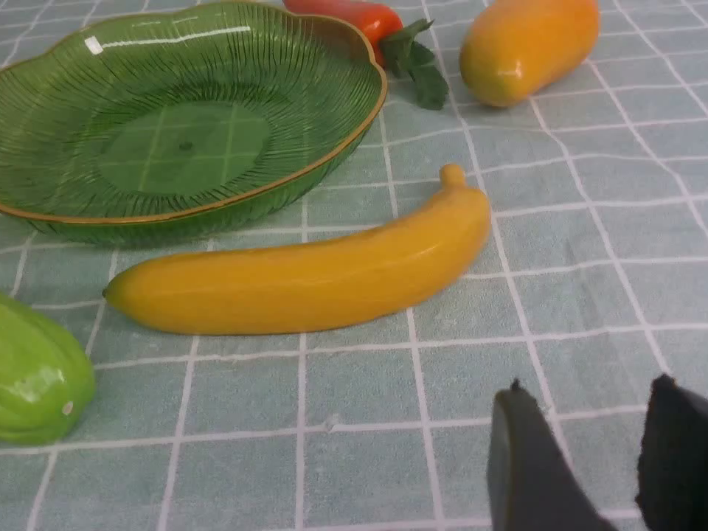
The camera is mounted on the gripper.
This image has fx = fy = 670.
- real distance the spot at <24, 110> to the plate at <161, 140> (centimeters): 8.7
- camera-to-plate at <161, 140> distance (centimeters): 42.3
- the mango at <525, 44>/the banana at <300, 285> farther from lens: mango
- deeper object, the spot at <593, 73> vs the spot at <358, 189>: spot at <593, 73>
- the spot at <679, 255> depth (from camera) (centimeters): 31.6
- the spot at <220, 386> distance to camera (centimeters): 27.4
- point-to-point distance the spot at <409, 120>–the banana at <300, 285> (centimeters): 18.6
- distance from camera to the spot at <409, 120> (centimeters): 41.9
